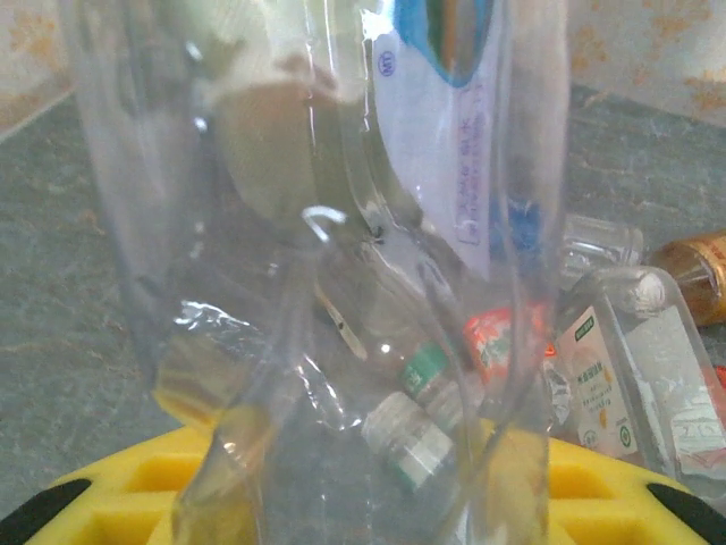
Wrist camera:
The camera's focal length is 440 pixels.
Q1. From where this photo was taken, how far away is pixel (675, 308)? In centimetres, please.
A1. Estimated at 26.6 centimetres.

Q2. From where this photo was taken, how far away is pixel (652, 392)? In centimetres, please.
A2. Estimated at 23.7 centimetres.

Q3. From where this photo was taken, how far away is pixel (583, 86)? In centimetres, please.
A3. Estimated at 51.5 centimetres.

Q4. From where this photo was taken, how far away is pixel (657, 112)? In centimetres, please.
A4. Estimated at 48.7 centimetres.

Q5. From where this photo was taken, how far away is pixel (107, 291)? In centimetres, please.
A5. Estimated at 37.7 centimetres.

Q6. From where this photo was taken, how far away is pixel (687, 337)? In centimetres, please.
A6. Estimated at 25.7 centimetres.

